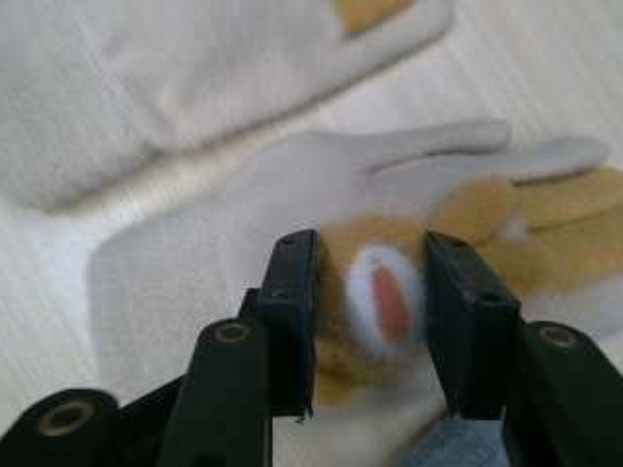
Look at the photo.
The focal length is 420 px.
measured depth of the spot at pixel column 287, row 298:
7 cm
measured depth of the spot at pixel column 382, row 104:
17 cm
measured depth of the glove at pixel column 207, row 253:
12 cm
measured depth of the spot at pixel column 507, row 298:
7 cm
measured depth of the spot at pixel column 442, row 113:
17 cm
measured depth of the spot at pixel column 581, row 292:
11 cm
